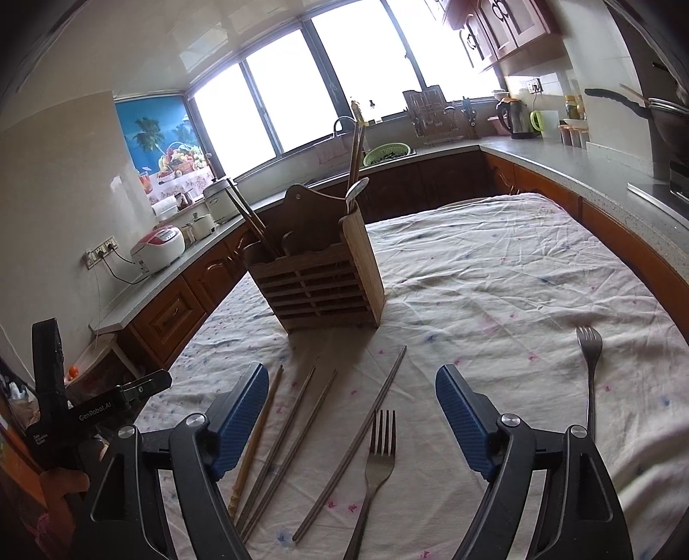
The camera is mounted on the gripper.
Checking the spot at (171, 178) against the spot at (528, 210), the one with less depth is the spot at (528, 210).
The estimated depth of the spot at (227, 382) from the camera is 0.330 m.
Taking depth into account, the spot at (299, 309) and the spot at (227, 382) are 0.147 m apart.
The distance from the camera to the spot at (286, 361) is 0.329 m.
